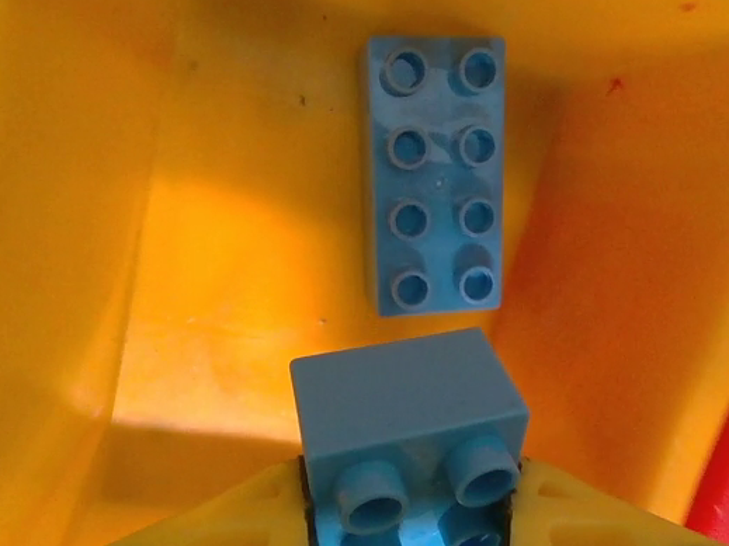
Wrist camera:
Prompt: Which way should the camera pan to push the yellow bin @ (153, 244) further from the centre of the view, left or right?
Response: right

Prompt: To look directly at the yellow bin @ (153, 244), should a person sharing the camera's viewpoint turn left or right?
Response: left

